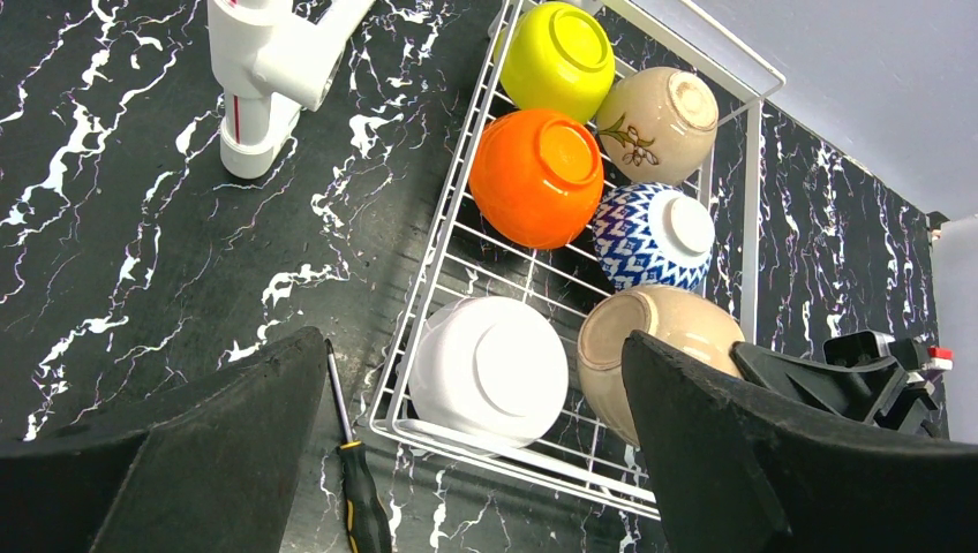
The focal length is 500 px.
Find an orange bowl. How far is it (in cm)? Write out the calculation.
Location: (538, 172)
Endpoints: (514, 241), (561, 113)
Span in pixels = √((561 - 514)² + (241 - 113)²) = 136 px
True span ≈ 10.0 cm
Depth = focal length × true span / span in pixels = 500 × 10.0 / 136 = 36.8 cm
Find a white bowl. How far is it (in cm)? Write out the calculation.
Location: (487, 379)
Endpoints: (472, 435), (513, 300)
Span in pixels = √((513 - 472)² + (435 - 300)²) = 141 px
True span ≈ 8.9 cm
Depth = focal length × true span / span in pixels = 500 × 8.9 / 141 = 31.6 cm
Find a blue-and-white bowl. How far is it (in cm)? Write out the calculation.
Location: (653, 224)
Endpoints: (594, 236), (714, 236)
Span in pixels = 714 - 594 = 120 px
True span ≈ 9.6 cm
Depth = focal length × true span / span in pixels = 500 × 9.6 / 120 = 40.0 cm
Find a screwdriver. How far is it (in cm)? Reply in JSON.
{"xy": [368, 530], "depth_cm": 31.3}
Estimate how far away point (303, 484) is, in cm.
32.5
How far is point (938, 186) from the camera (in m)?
0.781
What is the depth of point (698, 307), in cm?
31.4
